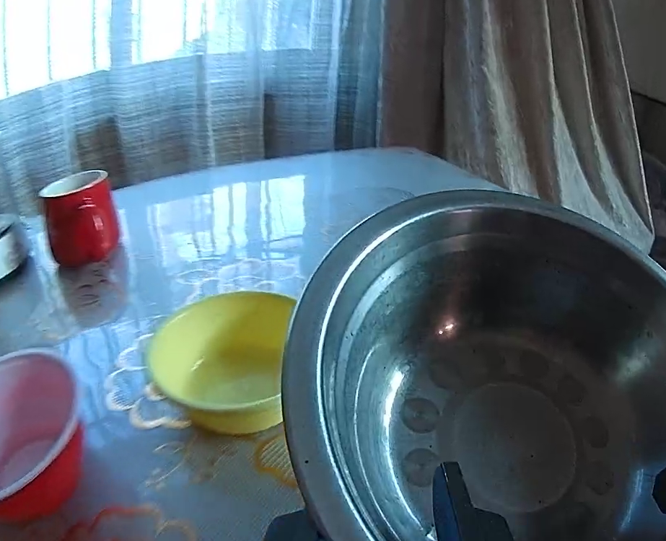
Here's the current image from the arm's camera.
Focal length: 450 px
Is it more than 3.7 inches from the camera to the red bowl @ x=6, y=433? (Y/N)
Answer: Y
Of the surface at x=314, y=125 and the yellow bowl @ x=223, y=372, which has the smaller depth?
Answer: the yellow bowl @ x=223, y=372
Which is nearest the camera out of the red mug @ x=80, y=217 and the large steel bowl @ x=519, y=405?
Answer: the large steel bowl
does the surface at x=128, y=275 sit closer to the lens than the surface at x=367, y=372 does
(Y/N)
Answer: N
